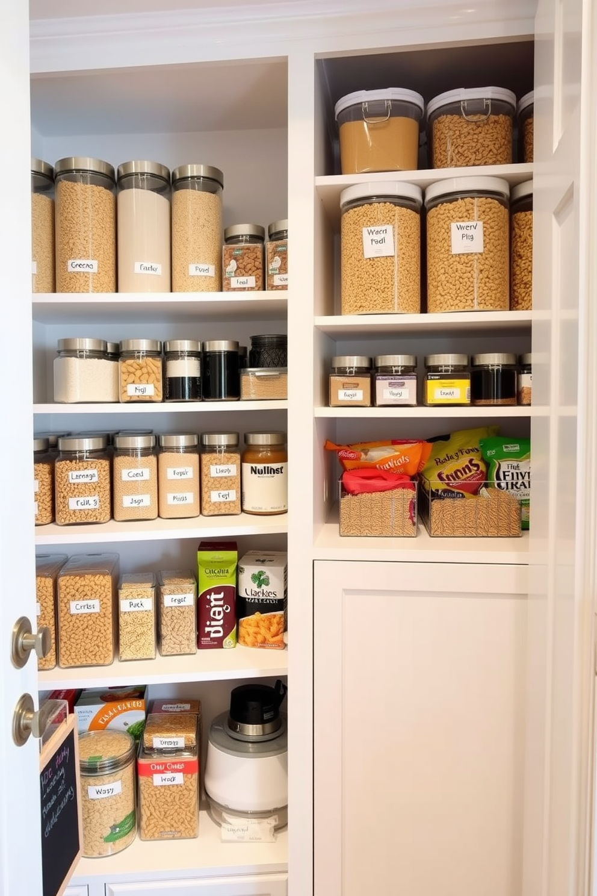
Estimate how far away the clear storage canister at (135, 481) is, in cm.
140.0
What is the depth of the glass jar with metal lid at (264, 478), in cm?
144.3
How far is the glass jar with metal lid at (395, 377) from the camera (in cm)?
130.2
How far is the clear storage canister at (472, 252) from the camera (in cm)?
121.4
